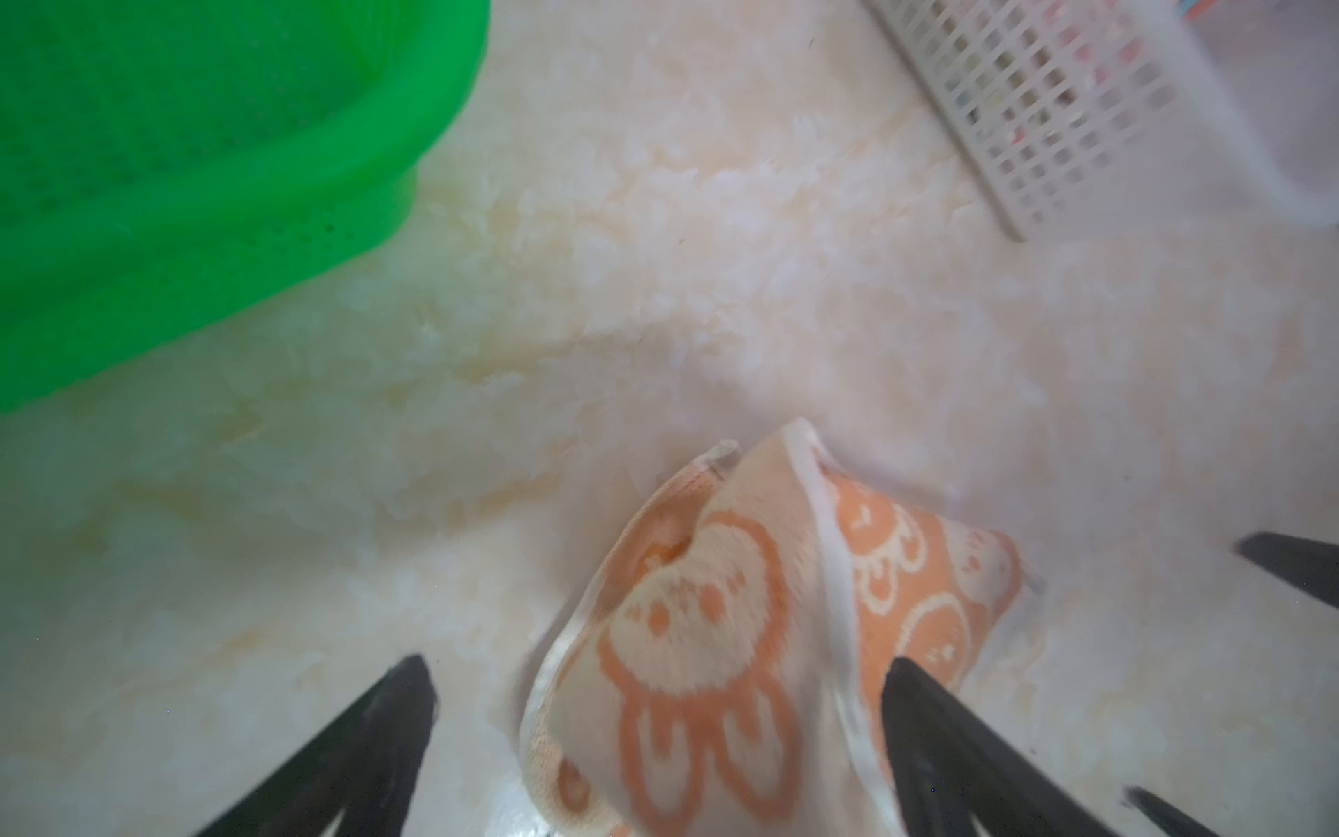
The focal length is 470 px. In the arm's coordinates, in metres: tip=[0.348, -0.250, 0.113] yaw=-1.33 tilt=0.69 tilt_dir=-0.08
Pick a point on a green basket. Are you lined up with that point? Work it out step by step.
Green basket: pixel (216, 134)
Going straight down, the gripper lands at: (585, 598)
Gap right in the picture ≈ -0.143 m
Gap up in the picture ≈ 0.164 m
Picture right, in the arm's axes = (cos(yaw), sin(yaw)) = (cos(-1.33), sin(-1.33)) = (0.238, -0.971)
Picture up, in the arm's axes = (-sin(yaw), cos(yaw)) = (0.971, 0.238)
Move = gap right · picture right + gap up · picture up = -0.143 · (0.238, -0.971) + 0.164 · (0.971, 0.238) = (0.125, 0.178) m
Goal = tip + move = (0.348, -0.250) + (0.125, 0.178) = (0.473, -0.072) m
Length of the move = √(0.125² + 0.178²) = 0.218 m
Lined up (within 0.02 m)? 0.218 ≥ 0.02, so no
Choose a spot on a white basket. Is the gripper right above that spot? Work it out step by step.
White basket: pixel (1123, 117)
Going straight down, the gripper lands at: (585, 598)
Gap right in the picture ≈ 0.212 m
Gap up in the picture ≈ 0.184 m
Picture right, in the arm's axes = (cos(yaw), sin(yaw)) = (cos(-1.33), sin(-1.33)) = (0.238, -0.971)
Picture up, in the arm's axes = (-sin(yaw), cos(yaw)) = (0.971, 0.238)
Move = gap right · picture right + gap up · picture up = 0.212 · (0.238, -0.971) + 0.184 · (0.971, 0.238) = (0.229, -0.162) m
Goal = tip + move = (0.348, -0.250) + (0.229, -0.162) = (0.577, -0.412) m
Length of the move = √(0.229² + (-0.162)²) = 0.281 m
Lined up (within 0.02 m)? 0.281 ≥ 0.02, so no
